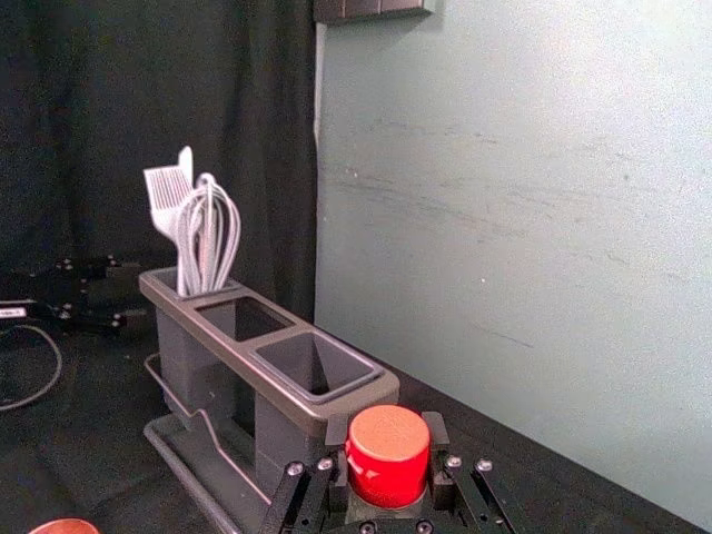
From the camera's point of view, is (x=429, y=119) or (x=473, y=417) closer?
(x=473, y=417)

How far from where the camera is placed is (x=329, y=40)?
0.915 m

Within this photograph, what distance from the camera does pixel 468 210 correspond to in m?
0.779

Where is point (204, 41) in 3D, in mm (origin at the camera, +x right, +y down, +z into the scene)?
(-289, -434, 832)

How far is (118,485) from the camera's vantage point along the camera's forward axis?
35.4 centimetres

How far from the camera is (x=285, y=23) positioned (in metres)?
0.886

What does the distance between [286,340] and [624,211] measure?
562mm

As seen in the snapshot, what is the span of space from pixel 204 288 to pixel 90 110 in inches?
24.33

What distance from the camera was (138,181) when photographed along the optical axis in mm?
851

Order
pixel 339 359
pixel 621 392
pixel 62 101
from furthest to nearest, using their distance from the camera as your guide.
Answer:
1. pixel 62 101
2. pixel 621 392
3. pixel 339 359

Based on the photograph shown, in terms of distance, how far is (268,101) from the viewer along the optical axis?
928 mm

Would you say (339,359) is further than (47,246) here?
No

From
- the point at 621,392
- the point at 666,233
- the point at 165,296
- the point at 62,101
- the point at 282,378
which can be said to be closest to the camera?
the point at 282,378

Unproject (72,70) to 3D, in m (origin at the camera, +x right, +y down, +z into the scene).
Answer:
(-0.477, -0.334, 0.733)

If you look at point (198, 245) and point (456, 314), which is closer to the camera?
point (198, 245)

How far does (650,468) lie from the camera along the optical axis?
2.171 ft

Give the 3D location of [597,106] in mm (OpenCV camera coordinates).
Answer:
(343, -229, 614)

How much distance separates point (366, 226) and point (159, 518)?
27.70 inches

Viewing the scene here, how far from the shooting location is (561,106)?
645 mm

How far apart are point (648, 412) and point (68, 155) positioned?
103.5 cm

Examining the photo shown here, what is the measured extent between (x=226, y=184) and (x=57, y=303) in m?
0.588

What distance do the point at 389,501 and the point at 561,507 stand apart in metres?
0.321

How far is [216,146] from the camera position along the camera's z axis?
0.909 meters
